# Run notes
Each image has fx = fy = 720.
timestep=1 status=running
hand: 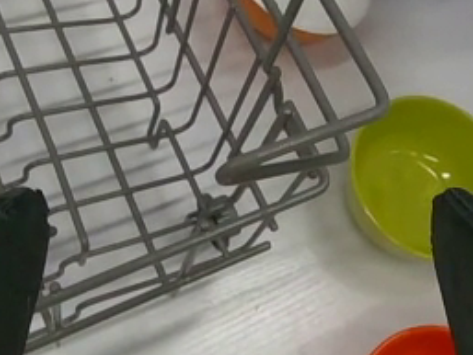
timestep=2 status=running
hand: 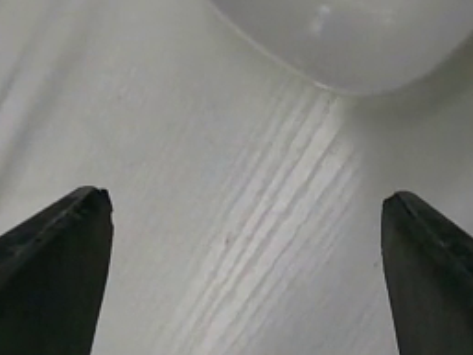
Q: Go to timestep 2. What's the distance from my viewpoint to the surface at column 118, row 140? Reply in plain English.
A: From the lens, the surface at column 118, row 140 is about 28.9 cm away.
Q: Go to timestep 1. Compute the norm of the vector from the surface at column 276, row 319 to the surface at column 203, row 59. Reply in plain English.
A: From the surface at column 276, row 319 to the surface at column 203, row 59 it is 18.5 cm.
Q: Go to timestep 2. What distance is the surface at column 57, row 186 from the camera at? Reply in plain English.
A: The surface at column 57, row 186 has a depth from the camera of 30.3 cm.
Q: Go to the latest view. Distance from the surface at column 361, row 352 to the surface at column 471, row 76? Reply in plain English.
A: Measured in 3D, the distance from the surface at column 471, row 76 to the surface at column 361, row 352 is 10.8 cm.
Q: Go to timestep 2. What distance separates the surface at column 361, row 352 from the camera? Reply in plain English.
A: The image puts the surface at column 361, row 352 at a depth of 26.8 cm.
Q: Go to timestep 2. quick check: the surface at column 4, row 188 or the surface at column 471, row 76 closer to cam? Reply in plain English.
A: Out of the surface at column 4, row 188 and the surface at column 471, row 76, closest to the camera is the surface at column 471, row 76.
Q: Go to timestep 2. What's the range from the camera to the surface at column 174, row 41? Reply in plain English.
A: Along the camera's viewing axis, the surface at column 174, row 41 is 27.4 cm out.
